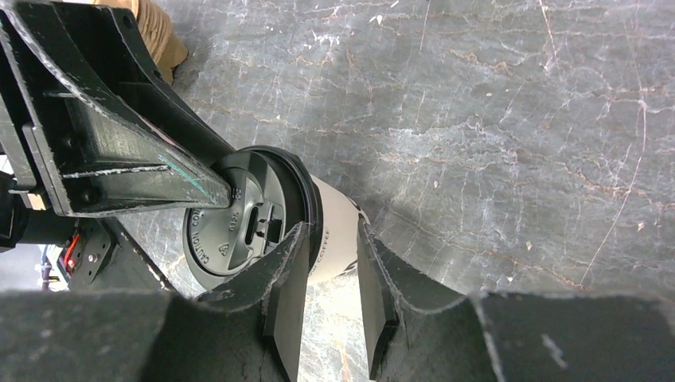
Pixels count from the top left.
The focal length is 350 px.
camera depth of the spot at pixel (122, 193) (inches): 7.4
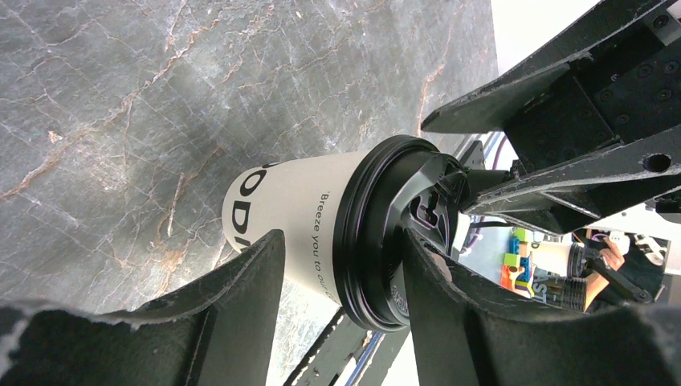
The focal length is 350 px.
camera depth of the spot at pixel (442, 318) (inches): 3.3
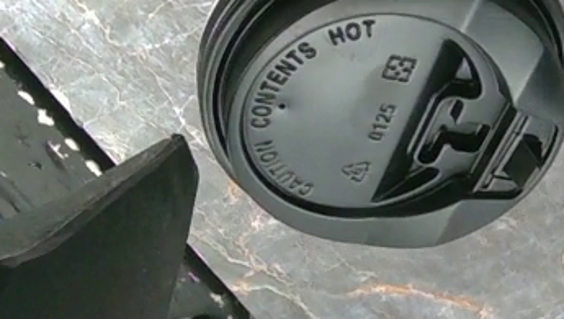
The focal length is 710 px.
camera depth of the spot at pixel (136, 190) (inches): 4.8
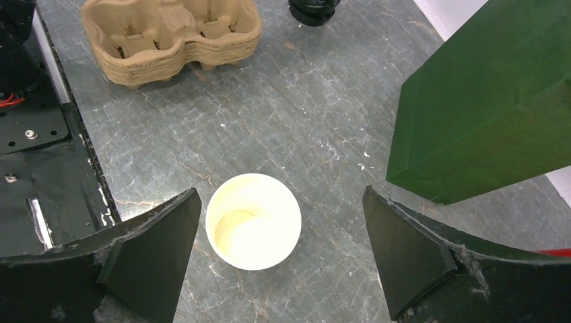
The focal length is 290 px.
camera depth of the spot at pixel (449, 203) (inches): 18.0
